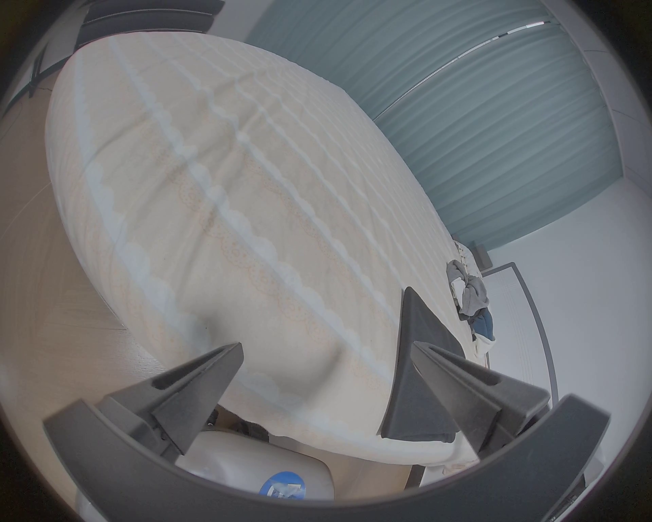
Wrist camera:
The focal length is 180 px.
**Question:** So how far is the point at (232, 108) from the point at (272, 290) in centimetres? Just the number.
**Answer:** 23.2

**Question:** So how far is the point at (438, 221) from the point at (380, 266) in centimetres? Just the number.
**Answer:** 104.0

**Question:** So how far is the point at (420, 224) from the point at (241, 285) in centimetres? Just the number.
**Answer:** 58.7

